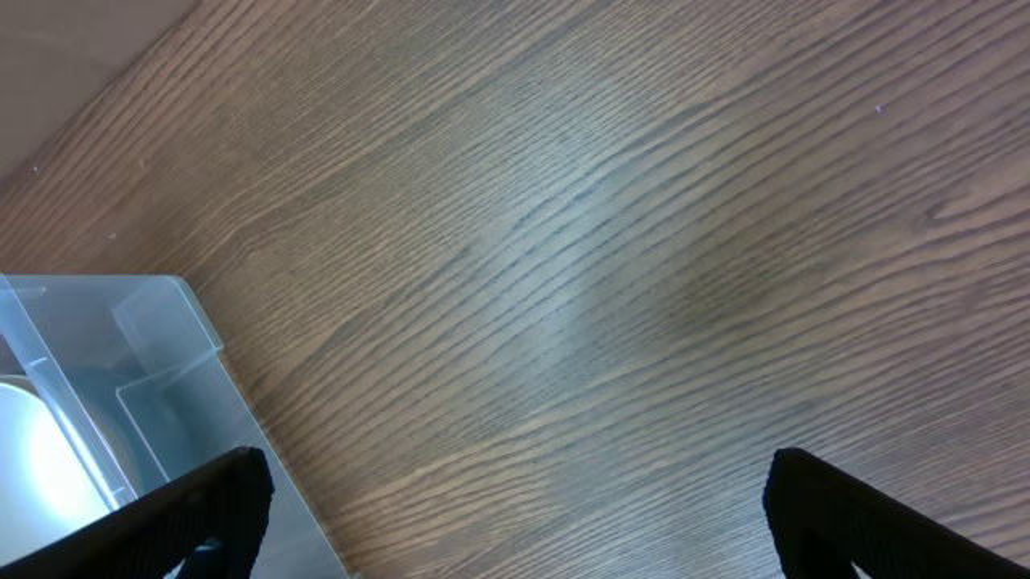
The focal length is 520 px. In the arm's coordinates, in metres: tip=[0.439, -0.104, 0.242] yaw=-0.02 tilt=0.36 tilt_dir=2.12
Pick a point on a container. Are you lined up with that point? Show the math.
Container: at (113, 344)
Where the gripper would land: (590, 296)
Error right in the picture ≈ -0.323 m
Error up in the picture ≈ -0.039 m
Picture right, in the arm's axes = (cos(yaw), sin(yaw)) = (cos(-0.02), sin(-0.02)) = (1.000, -0.020)
Picture up, in the arm's axes = (-sin(yaw), cos(yaw)) = (0.020, 1.000)
Move = error right × picture right + error up × picture up = -0.323 × (1.000, -0.020) + (-0.039) × (0.020, 1.000) = (-0.324, -0.033) m
New position = tip + move = (0.439, -0.104) + (-0.324, -0.033) = (0.115, -0.137) m
Distance to move = √((-0.324)² + (-0.033)²) = 0.326 m
Lined up (within 0.02 m)? 0.326 ≥ 0.02, so no
